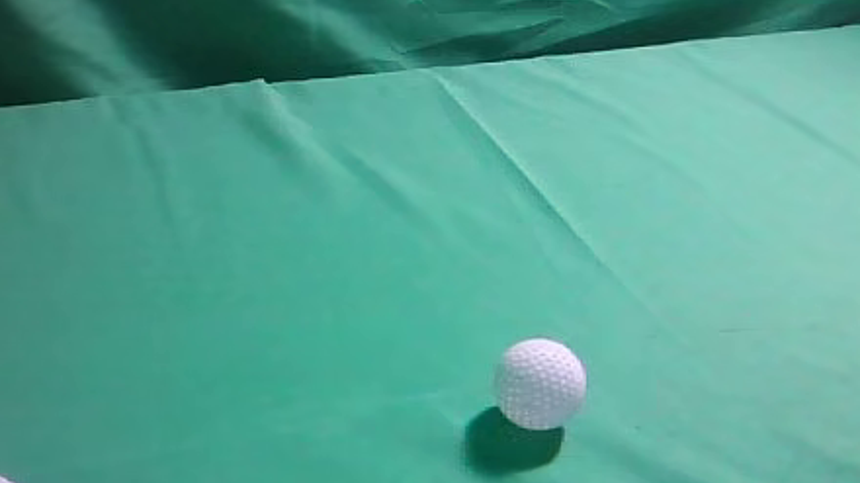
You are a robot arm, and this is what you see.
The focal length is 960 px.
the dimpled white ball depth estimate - 39.7 centimetres
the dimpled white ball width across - 3.7 centimetres
